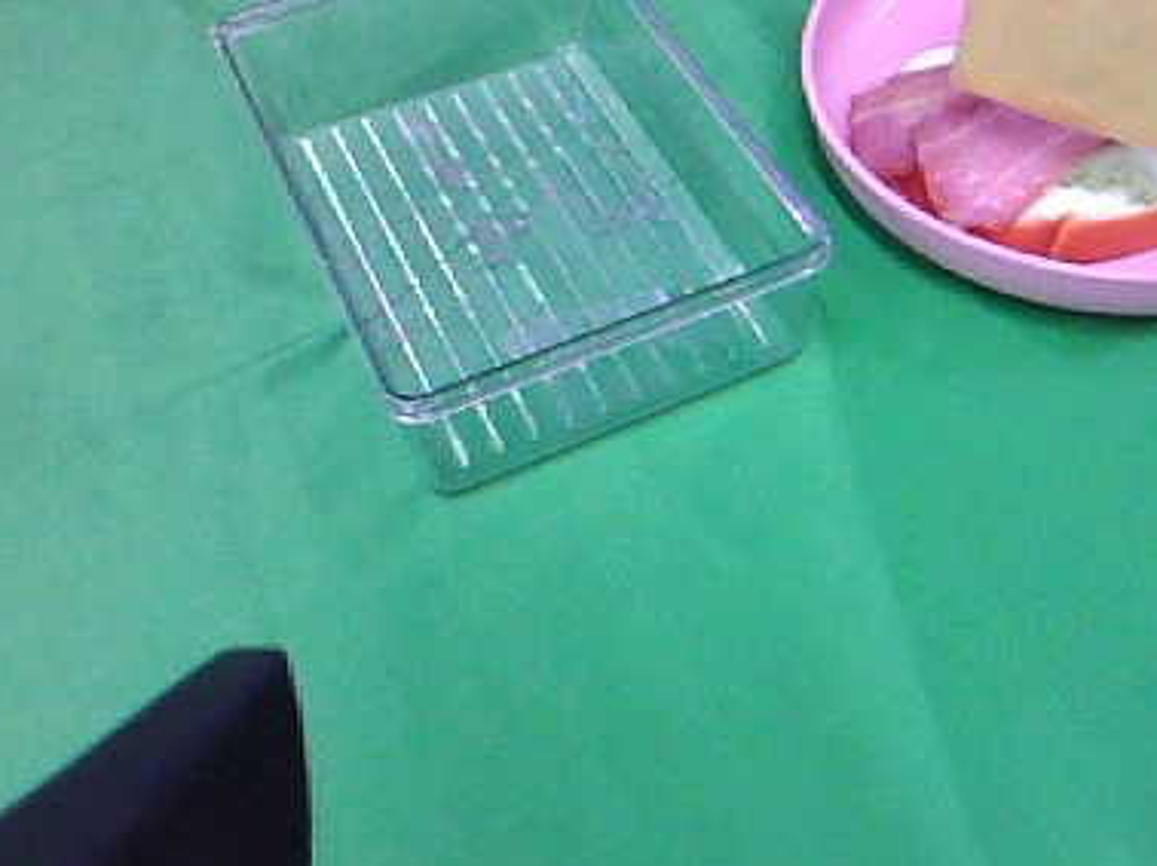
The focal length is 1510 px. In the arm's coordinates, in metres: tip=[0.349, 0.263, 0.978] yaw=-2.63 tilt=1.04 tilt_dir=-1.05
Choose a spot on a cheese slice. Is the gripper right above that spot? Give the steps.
Cheese slice: at (1097, 19)
Where the gripper would land: below the image
Error right in the image ≈ 0.107 m
Error up in the image ≈ 0.308 m
Image right, in the arm's axes = (cos(yaw), sin(yaw)) = (cos(-2.63), sin(-2.63)) = (-0.872, -0.490)
Image up, in the arm's axes = (-sin(yaw), cos(yaw)) = (0.490, -0.872)
Move = error right × image right + error up × image up = 0.107 × (-0.872, -0.490) + 0.308 × (0.490, -0.872) = (0.058, -0.321) m
Target = tip + move = (0.349, 0.263) + (0.058, -0.321) = (0.407, -0.058) m
Distance to move = √(0.058² + (-0.321)²) = 0.326 m
Lined up (within 0.02 m)? 0.326 ≥ 0.02, so no
